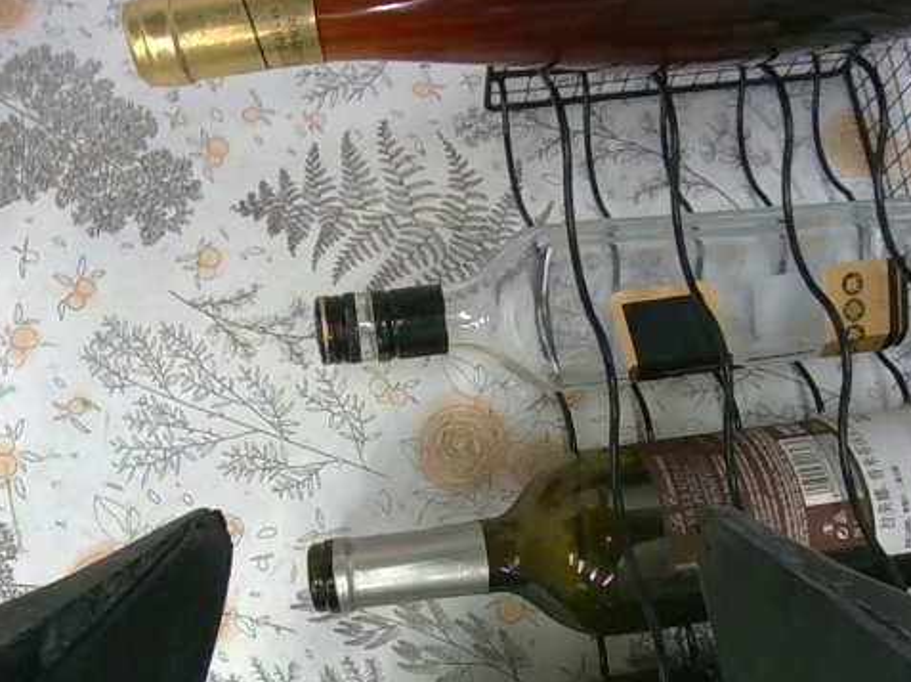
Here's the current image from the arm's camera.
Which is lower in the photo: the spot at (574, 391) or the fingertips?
The fingertips
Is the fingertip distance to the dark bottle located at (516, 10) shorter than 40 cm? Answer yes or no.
Yes
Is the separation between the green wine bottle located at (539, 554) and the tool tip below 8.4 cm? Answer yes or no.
No
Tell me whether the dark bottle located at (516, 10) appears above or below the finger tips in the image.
Above
